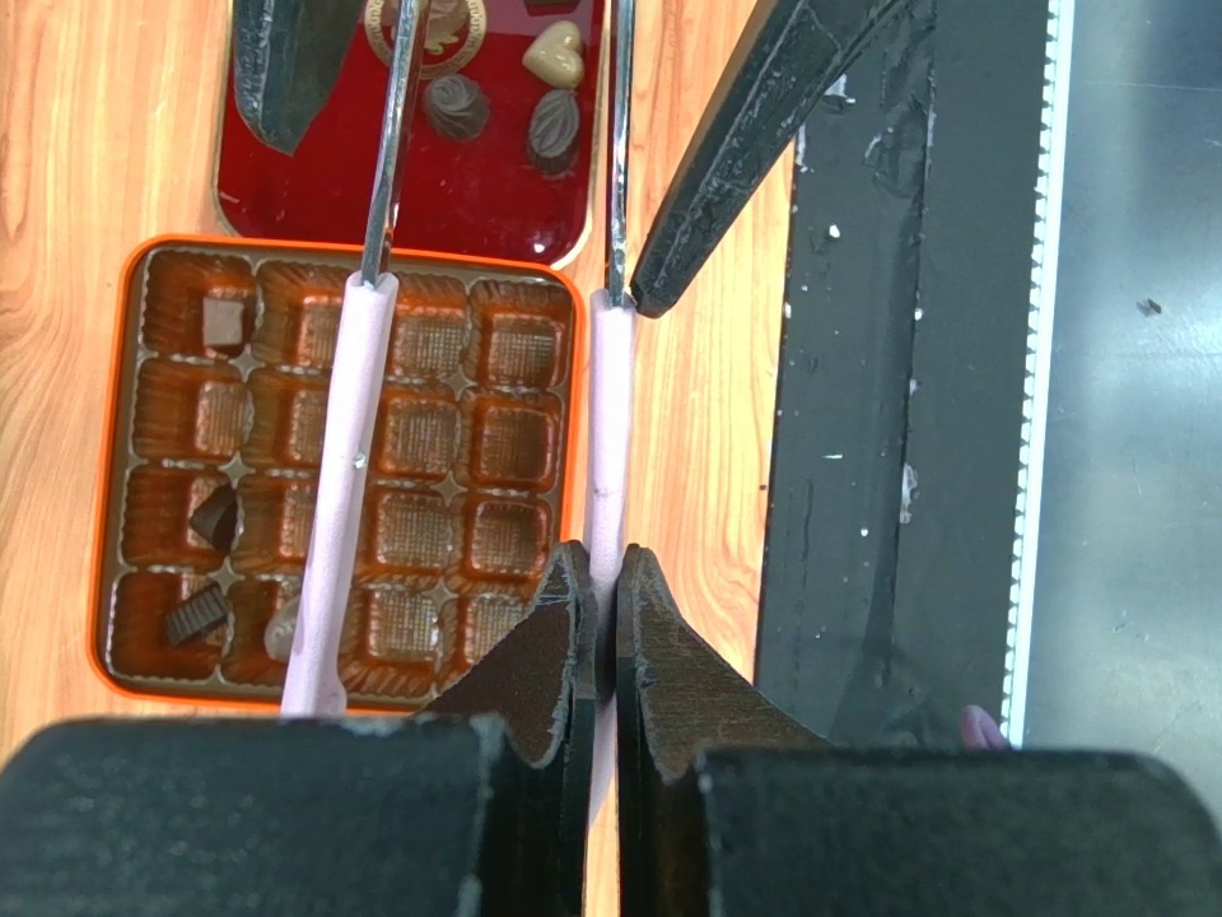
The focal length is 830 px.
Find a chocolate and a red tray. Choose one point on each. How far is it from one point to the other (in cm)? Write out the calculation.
Chocolate: pixel (453, 106), depth: about 36.8 cm
Red tray: pixel (341, 201), depth: about 38.0 cm
Gap in the image plane: about 6.6 cm
Depth gap = 38.0 - 36.8 = 1.2 cm
Straight-line distance = sqrt(gap in the image plane^2 + depth gap^2) = sqrt(6.6^2 + 1.2^2) = 6.7 cm
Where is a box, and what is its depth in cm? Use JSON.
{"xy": [105, 478], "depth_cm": 31.6}
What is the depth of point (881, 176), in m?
0.392
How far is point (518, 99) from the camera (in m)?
0.384
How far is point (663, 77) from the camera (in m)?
0.390
